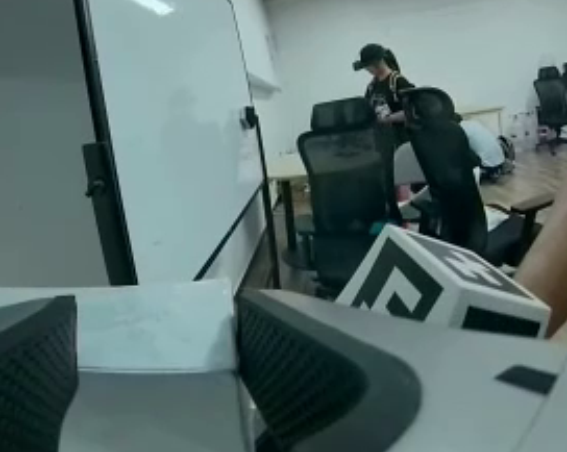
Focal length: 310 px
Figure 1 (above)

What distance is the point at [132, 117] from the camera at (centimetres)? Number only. 41.3
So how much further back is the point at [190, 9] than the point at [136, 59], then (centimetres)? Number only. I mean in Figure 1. 27.2
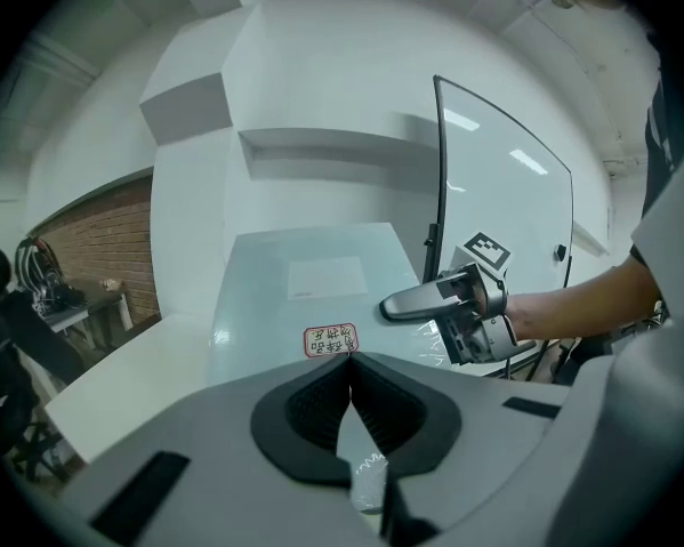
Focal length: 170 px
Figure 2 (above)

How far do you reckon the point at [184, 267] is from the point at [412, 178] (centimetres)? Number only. 105.6
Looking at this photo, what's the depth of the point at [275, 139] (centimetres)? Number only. 57.2
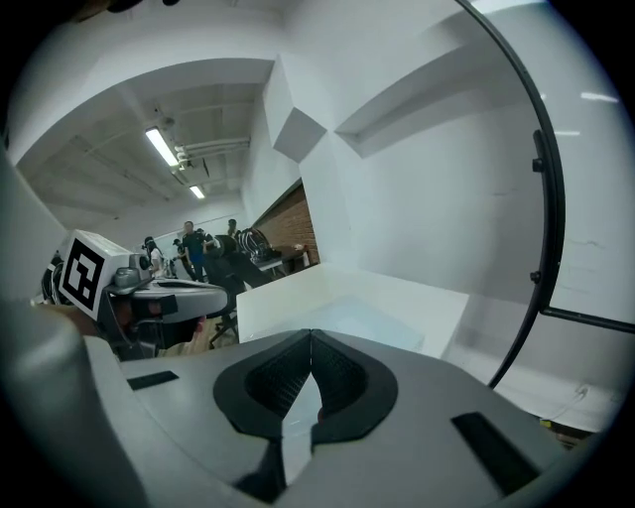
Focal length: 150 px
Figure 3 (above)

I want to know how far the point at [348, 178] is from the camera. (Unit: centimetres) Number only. 69.2
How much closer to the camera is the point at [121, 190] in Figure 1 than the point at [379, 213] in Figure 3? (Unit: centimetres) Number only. 38.0
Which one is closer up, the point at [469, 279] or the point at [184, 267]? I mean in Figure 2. point at [469, 279]
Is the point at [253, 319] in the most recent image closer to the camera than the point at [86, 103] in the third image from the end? Yes
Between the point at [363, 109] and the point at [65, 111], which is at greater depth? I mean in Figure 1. point at [363, 109]
